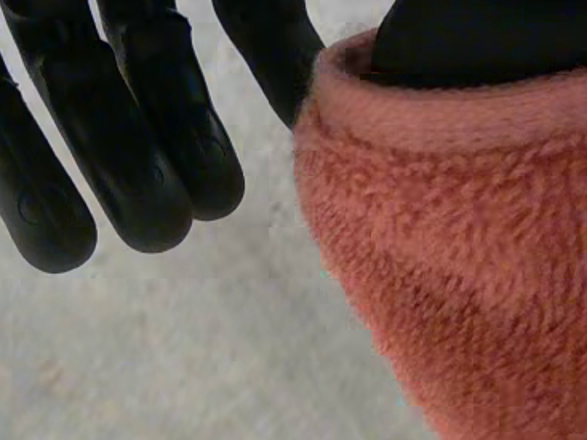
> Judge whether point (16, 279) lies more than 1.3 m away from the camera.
no
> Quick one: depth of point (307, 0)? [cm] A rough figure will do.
85
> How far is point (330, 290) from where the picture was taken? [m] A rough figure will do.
0.77
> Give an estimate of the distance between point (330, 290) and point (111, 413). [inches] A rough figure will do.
12
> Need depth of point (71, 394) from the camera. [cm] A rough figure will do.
66
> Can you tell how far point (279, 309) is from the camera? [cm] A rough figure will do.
75
